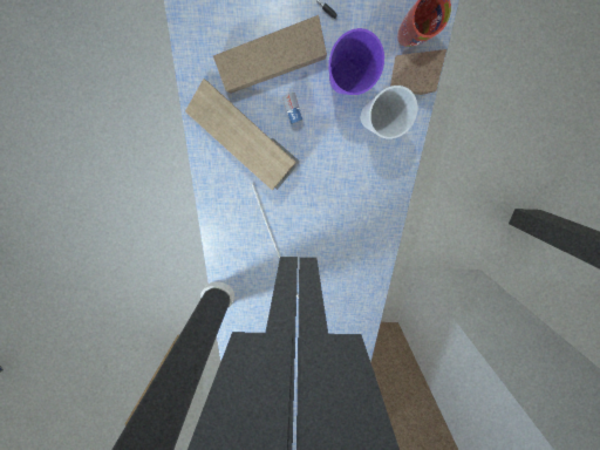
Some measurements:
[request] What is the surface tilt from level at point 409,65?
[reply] 39 deg
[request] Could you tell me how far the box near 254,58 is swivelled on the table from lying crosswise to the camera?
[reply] 17 deg
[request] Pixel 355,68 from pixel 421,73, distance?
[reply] 11.5 cm
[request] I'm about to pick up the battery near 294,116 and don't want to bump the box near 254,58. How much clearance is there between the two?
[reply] 3.5 cm
